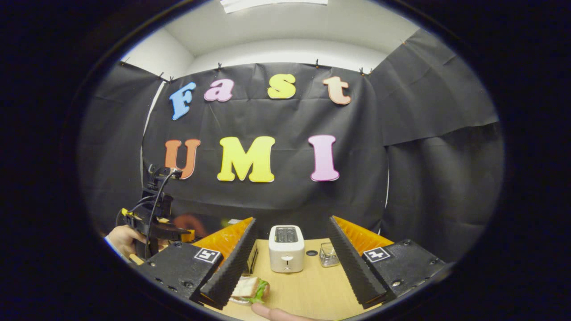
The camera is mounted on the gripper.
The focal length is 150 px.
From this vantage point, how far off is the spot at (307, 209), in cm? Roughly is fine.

79

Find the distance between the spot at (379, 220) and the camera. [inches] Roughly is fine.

29

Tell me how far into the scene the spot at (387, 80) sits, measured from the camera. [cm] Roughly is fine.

63

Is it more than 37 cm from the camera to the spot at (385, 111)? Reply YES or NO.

YES

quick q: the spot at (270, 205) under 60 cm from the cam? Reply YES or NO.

NO

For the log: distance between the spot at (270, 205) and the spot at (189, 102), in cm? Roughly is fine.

104

